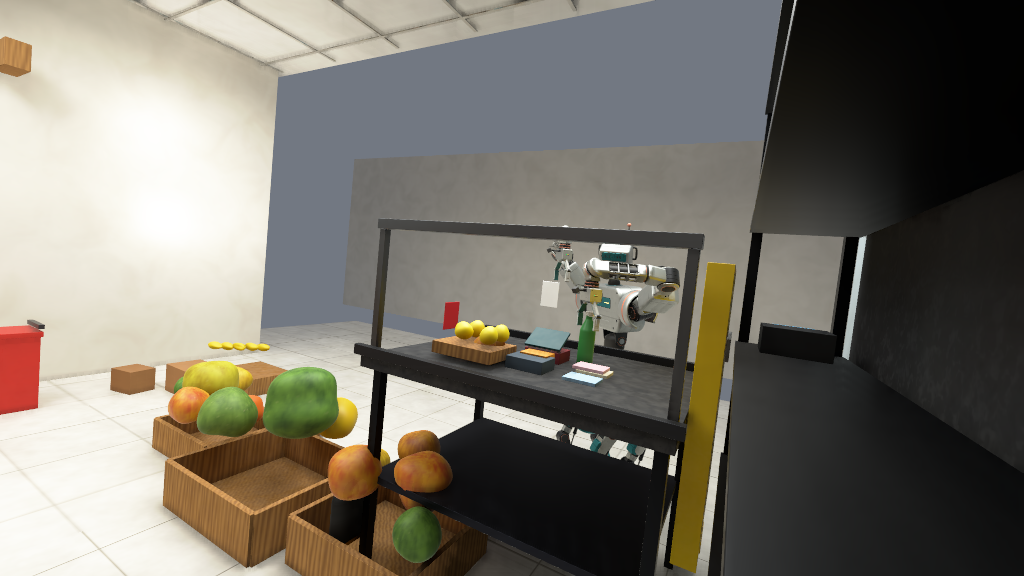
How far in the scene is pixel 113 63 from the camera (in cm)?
352.2

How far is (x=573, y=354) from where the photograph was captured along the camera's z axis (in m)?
2.070

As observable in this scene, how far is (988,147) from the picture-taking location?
2.026ft

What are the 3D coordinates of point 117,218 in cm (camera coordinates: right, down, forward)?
(-345.2, -60.8, 365.8)

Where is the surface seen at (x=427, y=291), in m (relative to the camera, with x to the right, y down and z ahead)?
(-1.753, 0.073, 8.674)

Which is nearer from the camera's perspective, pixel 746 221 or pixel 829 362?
pixel 829 362

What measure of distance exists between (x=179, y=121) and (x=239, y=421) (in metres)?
3.465

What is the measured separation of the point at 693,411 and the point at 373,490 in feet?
4.140

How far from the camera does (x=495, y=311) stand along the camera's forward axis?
7894mm

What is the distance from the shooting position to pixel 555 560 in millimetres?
1313

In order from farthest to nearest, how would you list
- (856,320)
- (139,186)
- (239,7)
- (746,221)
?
(746,221) → (139,186) → (239,7) → (856,320)

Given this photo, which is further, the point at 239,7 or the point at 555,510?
the point at 239,7

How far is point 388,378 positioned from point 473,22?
3398 millimetres

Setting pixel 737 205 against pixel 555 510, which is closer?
pixel 555 510

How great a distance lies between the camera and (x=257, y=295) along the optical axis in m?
4.802

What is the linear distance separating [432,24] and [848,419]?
3774mm

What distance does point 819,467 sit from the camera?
0.556 m

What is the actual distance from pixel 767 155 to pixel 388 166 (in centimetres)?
934.8

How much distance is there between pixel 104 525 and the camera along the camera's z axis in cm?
182.4

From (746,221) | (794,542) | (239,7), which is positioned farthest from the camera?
(746,221)

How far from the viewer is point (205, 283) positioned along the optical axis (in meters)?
4.319

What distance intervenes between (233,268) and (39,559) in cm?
341.2

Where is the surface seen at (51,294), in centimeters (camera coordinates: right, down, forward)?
(-370.0, 5.2, 335.8)
